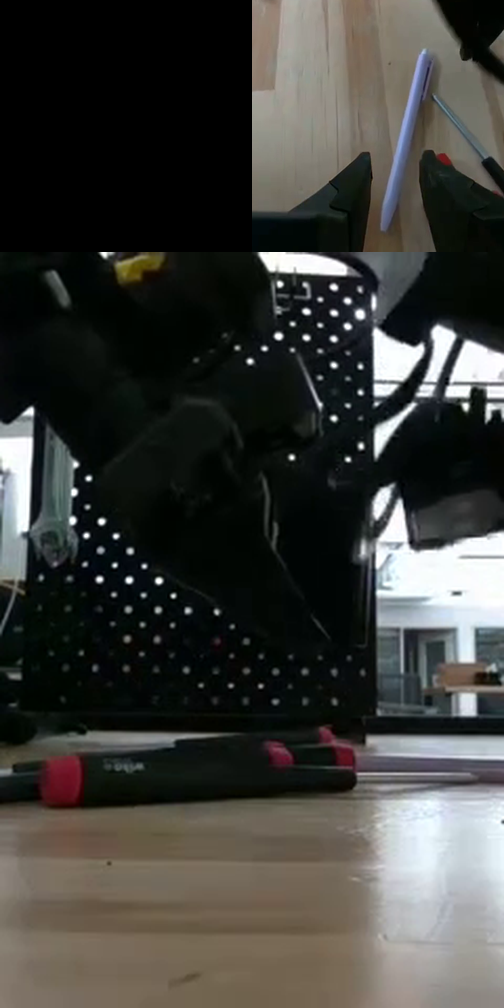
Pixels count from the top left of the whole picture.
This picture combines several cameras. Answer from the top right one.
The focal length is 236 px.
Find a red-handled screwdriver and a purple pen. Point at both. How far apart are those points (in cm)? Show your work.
Red-handled screwdriver: at (494, 169), depth: about 16.0 cm
Purple pen: at (406, 136), depth: about 17.0 cm
Gap across the image: about 6.3 cm
Depth gap = 17.0 - 16.0 = 1.0 cm
Total distance = sqrt(gap across the image^2 + depth gap^2) = sqrt(6.3^2 + 1.0^2) = 6.4 cm
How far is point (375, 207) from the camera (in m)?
0.155
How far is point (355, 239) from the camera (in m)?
0.068
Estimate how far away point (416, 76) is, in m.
0.187
